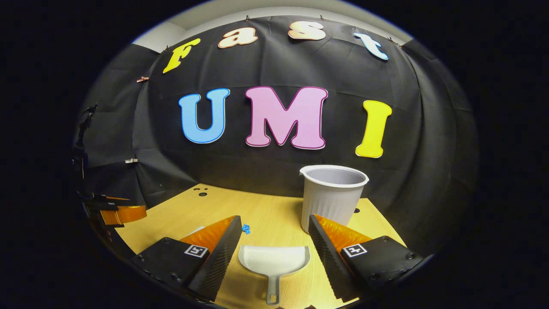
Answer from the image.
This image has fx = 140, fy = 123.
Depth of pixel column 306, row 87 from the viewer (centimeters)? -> About 53.2 cm from the camera.
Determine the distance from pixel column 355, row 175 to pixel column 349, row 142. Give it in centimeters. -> The distance is about 21.3 cm.
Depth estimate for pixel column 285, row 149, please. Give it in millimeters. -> Its depth is about 647 mm.
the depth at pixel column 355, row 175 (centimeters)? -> Estimated at 44.2 cm.
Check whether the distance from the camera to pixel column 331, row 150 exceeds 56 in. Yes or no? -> No.
